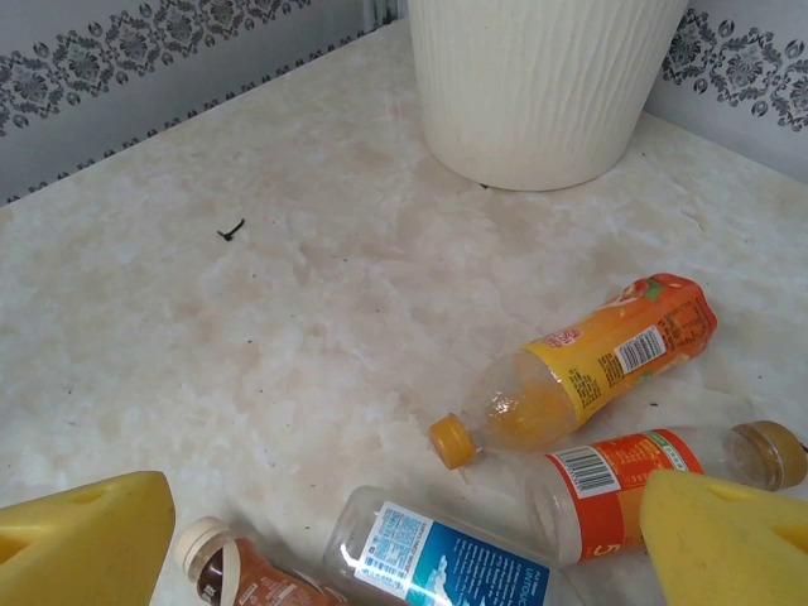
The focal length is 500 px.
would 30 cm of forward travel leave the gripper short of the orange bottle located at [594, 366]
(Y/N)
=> N.
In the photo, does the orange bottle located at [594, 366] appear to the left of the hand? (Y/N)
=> N.
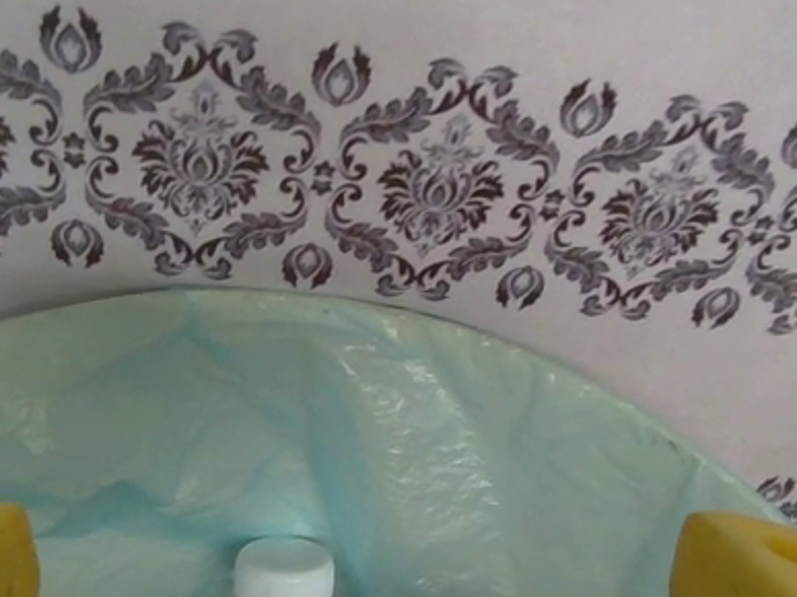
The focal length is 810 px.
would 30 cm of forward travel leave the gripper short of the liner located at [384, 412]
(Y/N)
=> N.
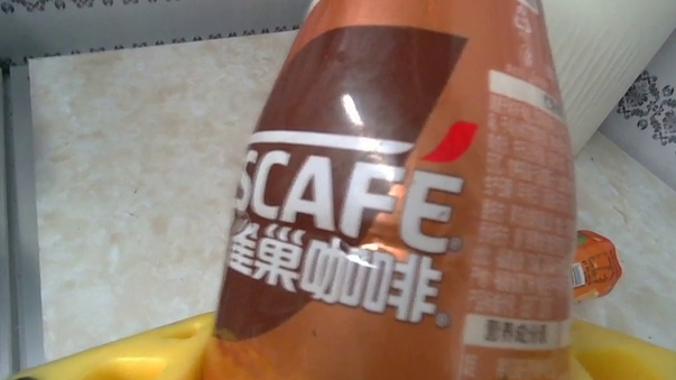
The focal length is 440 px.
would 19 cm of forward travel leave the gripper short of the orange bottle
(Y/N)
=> Y.
